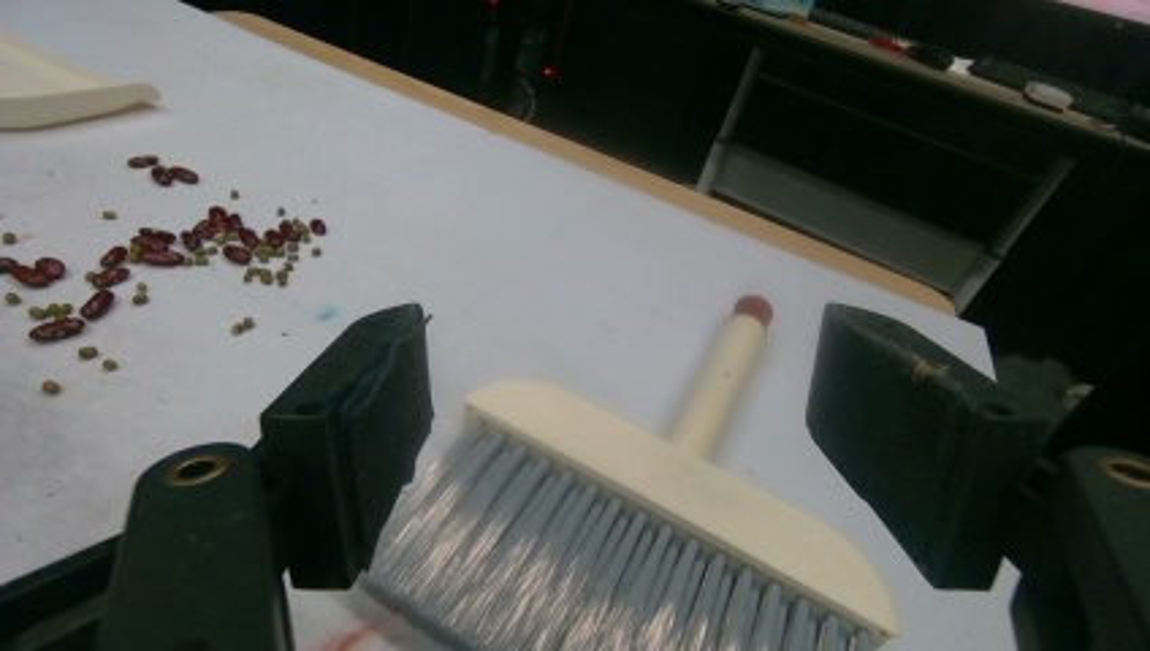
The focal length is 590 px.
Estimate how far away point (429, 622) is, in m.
0.17
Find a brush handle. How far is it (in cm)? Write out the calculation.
Location: (711, 400)
Opposite edges: (706, 366), (745, 385)
Size in the image = √((745 - 706)² + (385 - 366)²) = 43 px
Physical size ≈ 2.1 cm
Distance = focal length × physical size / size in the image = 590 × 2.1 / 43 = 28.8 cm
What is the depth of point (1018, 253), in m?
1.45
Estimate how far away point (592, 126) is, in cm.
196.6
